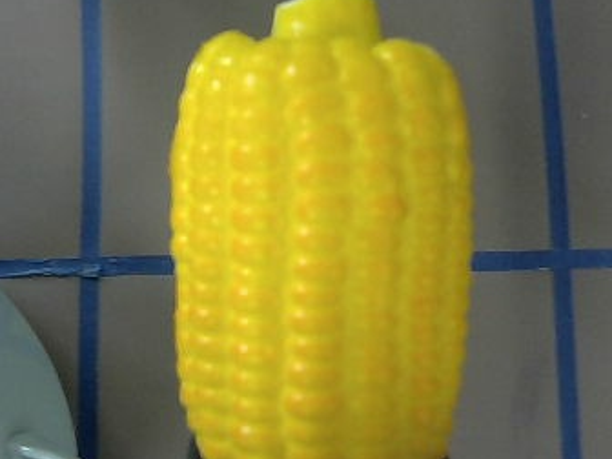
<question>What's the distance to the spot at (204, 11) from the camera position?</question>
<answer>43.5 centimetres</answer>
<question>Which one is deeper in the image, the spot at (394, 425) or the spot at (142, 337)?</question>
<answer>the spot at (142, 337)</answer>
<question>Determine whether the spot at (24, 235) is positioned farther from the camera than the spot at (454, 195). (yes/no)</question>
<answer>yes</answer>
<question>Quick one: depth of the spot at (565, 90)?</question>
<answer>44.5 centimetres</answer>
